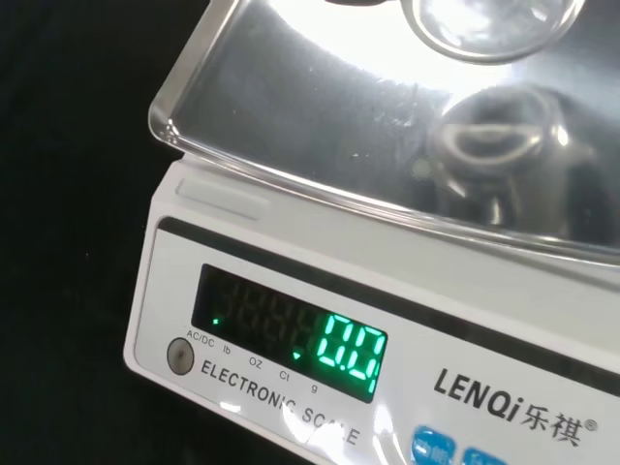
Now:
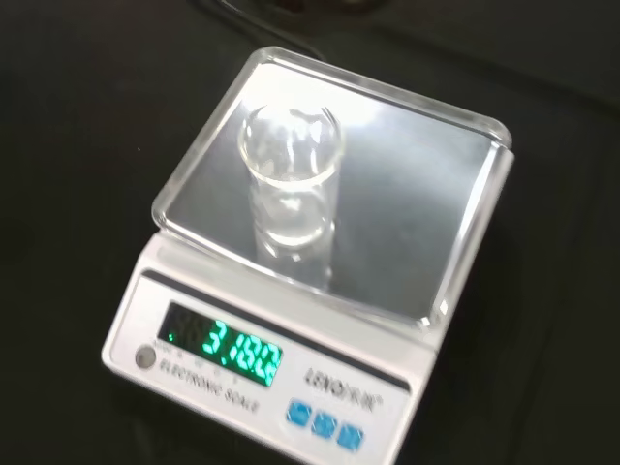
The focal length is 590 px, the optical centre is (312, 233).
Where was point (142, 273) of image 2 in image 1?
[159, 225]
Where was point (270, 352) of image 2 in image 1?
[369, 338]
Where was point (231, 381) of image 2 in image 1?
[309, 390]
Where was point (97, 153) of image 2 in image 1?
[129, 76]
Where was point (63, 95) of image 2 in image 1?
[90, 11]
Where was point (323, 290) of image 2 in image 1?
[453, 219]
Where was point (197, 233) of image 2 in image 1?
[226, 147]
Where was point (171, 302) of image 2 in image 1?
[207, 267]
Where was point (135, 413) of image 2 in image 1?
[181, 440]
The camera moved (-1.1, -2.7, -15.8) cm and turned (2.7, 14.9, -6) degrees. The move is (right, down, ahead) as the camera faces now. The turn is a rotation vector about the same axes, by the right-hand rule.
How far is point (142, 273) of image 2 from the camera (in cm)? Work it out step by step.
In image 1: (159, 225)
Lens distortion: small
With the camera's turn undone = (159, 225) rotated by (-2.7, -14.9, 6) degrees = (-20, 227)
Disparity in x = -20 - 142 = -162 px
Pixels from centre = -20 - 312 = -332 px
Depth = (focal length · move right - pixels from centre · move ahead) / disparity = (590 · (-1.1) - (-332) · (-15.8)) / (-162) = (-649 - 5245.6) / (-162) = -5894.6 / (-162) = 36.4 cm
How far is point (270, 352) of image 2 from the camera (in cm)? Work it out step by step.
In image 1: (369, 338)
Lens distortion: small
With the camera's turn undone = (369, 338) rotated by (-2.7, -14.9, 6) degrees = (201, 366)
Disparity in x = 201 - 270 = -69 px
Pixels from centre = 201 - 312 = -111 px
Depth = (focal length · move right - pixels from centre · move ahead) / disparity = (590 · (-1.1) - (-111) · (-15.8)) / (-69) = (-649 - 1753.8) / (-69) = -2402.8 / (-69) = 34.8 cm
